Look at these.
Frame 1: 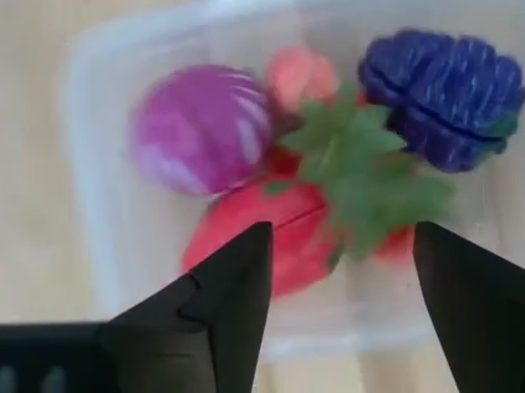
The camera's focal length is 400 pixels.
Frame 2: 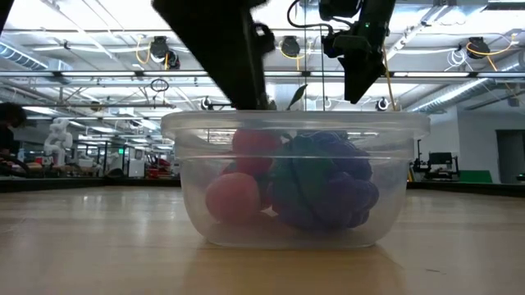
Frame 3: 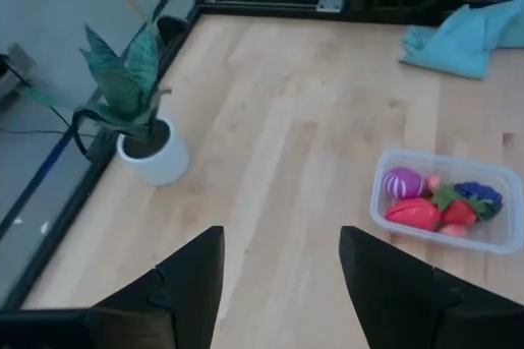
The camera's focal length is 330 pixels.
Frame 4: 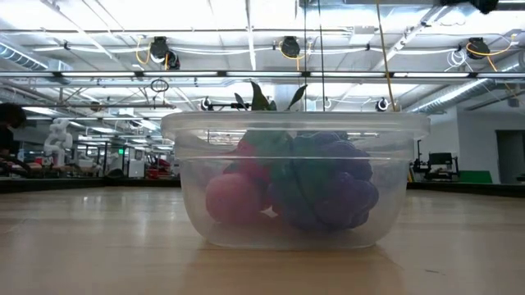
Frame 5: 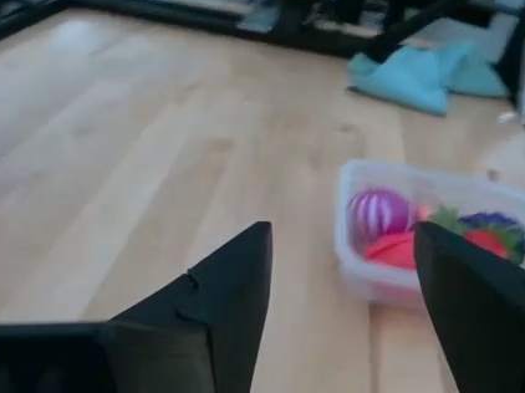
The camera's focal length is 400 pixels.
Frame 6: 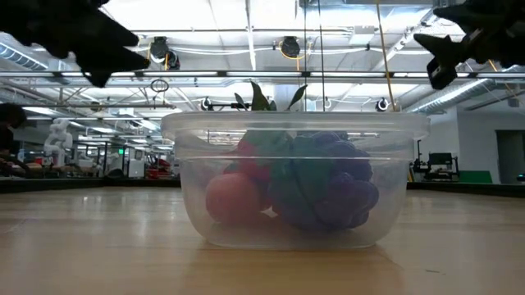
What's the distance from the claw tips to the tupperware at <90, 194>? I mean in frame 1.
Approximately 144 mm

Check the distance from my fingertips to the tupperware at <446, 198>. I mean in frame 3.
Approximately 396 mm

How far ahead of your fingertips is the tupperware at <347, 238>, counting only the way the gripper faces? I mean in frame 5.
Approximately 145 mm

